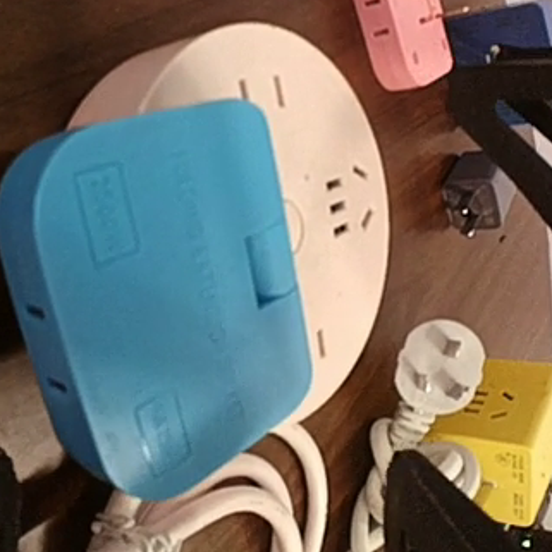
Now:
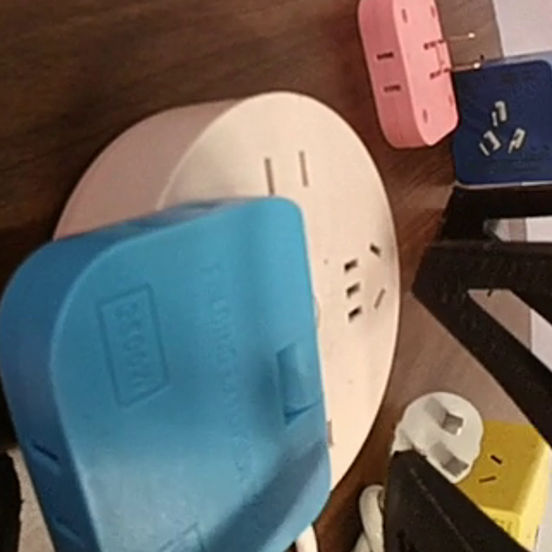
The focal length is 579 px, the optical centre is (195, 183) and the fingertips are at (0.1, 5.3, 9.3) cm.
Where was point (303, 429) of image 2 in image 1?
[279, 316]
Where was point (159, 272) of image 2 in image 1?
[128, 152]
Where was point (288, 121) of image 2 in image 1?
[262, 48]
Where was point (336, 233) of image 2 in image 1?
[316, 152]
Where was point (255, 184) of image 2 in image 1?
[228, 96]
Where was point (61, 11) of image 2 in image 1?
out of view
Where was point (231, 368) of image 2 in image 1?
[201, 245]
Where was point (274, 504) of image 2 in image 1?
[252, 384]
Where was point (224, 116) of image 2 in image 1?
[199, 40]
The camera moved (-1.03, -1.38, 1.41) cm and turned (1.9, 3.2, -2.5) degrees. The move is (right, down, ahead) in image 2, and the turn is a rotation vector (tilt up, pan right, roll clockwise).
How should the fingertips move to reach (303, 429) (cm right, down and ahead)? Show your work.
Same point in image 1: (279, 316)
Lens distortion: too large to triangulate
Depth: about 9.6 cm
Right of the camera: about 1.9 cm
Down from the camera: about 4.4 cm
Offset = (right, down, depth) - fingertips = (1.9, 4.4, 9.6) - (0.1, 5.3, 9.3) = (1.8, -0.9, 0.3) cm
Is that point where the fingertips would close? maybe
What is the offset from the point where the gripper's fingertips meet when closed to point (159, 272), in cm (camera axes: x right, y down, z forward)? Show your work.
Same point in image 1: (128, 152)
Lens distortion: small
Corrected for the turn = (128, 152) rotated by (-1.9, -3.2, 2.5) degrees = (96, 167)
Disparity in y = 167 - 272 = -105 px
Pixels from centre = 167 - 183 = -16 px
Depth = (focal length * move down - pixels from centre * move ahead) / disparity = (579 * (-1.38) - (-16) * 1.41) / (-105) = (-799.02 - (-22.56)) / (-105) = -776.46 / (-105) = 7.4 cm
Right of the camera = (x - centre x) * depth / focal length = (159 - 195) * 7.4 / 579 = -0.5 cm
Down from the camera = (y - centre y) * depth / focal length = (272 - 183) * 7.4 / 579 = 1.1 cm
Offset = (right, down, depth) - fingertips = (-0.5, 1.1, 7.4) - (0.1, 5.3, 9.3) = (-0.6, -4.2, -1.9) cm
Is that point where the fingertips would close? no
